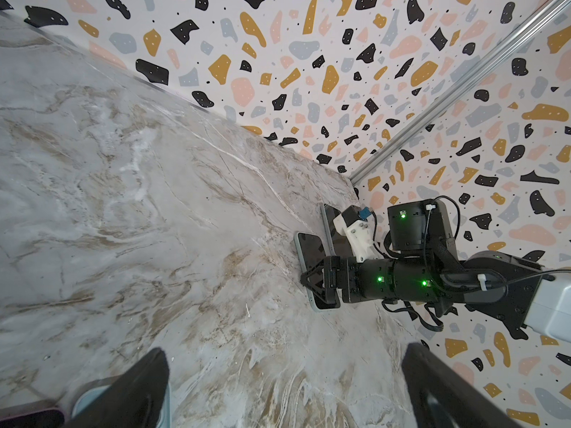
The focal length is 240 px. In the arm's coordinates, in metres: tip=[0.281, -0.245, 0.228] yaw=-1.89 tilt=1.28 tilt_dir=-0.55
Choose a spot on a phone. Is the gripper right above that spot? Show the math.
Phone: pixel (309, 244)
Where the gripper would land: (136, 420)
Gap right in the image: about 0.217 m
Gap up in the image: about 0.275 m
Image right, in the arm's axes = (cos(yaw), sin(yaw)) = (cos(-1.89), sin(-1.89)) = (-0.314, -0.949)
Image up, in the arm's axes = (-sin(yaw), cos(yaw)) = (0.949, -0.314)
Move = gap right * image right + gap up * image up = 0.217 * (-0.314, -0.949) + 0.275 * (0.949, -0.314) = (0.193, -0.292) m
Goal = tip + move = (0.281, -0.245) + (0.193, -0.292) = (0.474, -0.537) m
Length of the move = sqrt(0.193^2 + (-0.292)^2) = 0.350 m
Lined up (within 0.02 m)? 0.350 >= 0.02, so no
